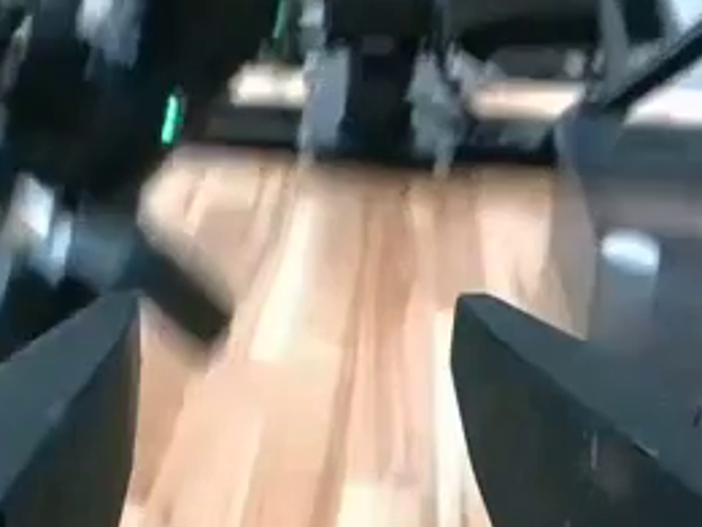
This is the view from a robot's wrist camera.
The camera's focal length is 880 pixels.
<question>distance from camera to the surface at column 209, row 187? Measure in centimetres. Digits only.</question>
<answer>68.2</answer>
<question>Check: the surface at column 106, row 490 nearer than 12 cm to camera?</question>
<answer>yes</answer>
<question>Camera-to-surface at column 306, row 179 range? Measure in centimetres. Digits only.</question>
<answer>69.9</answer>
